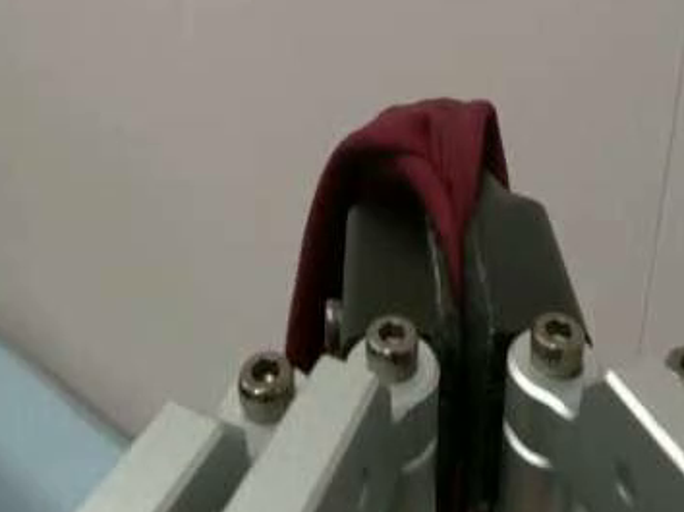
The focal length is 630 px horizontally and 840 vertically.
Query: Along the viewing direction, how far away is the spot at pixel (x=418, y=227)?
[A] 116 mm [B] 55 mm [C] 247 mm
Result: A
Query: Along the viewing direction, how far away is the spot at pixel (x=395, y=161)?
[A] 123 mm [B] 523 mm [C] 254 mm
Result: A
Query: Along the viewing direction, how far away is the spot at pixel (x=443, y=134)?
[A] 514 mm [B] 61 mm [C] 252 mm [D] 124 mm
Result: D
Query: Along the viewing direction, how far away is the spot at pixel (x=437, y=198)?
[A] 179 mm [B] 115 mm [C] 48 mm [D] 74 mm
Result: B
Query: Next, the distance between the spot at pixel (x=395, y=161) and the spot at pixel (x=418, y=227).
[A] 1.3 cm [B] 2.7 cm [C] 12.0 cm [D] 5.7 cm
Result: A
